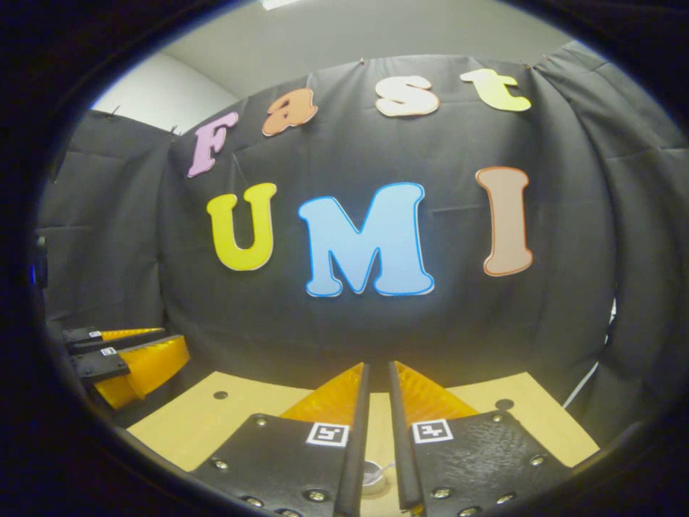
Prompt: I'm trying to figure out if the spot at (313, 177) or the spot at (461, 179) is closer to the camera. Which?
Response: The spot at (461, 179), it seems.

